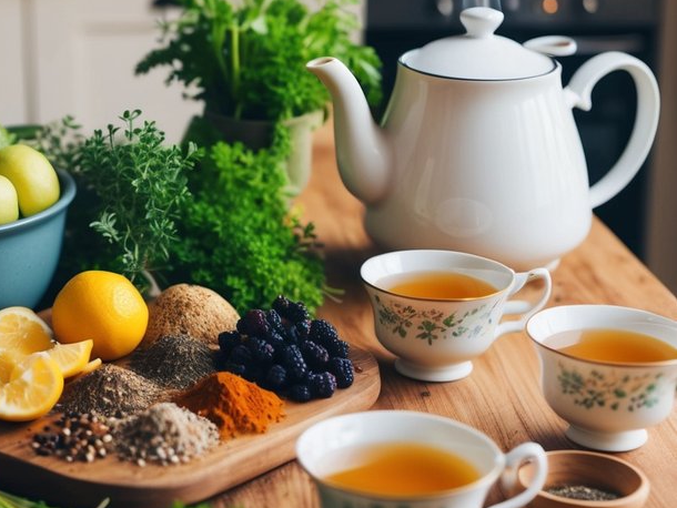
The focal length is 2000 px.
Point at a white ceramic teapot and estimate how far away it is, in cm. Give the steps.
Position in the image: (483, 143)
Opposite edges: (337, 149), (653, 138)
Apparent size = √((653 − 337)² + (149 − 138)²) = 316 px
Physical size ≈ 21.9 cm
Distance = focal length × physical size / apparent size = 2000 × 21.9 / 316 = 138.6 cm
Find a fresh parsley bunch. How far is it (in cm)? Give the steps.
Position in the image: (259, 41)
Opposite edges: (162, 33), (375, 52)
Apparent size = √((375 − 162)² + (52 − 33)²) = 214 px
Physical size ≈ 16.5 cm
Distance = focal length × physical size / apparent size = 2000 × 16.5 / 214 = 154.2 cm
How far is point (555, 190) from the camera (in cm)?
138.4
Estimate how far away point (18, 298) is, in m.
1.339
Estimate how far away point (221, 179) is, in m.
1.421
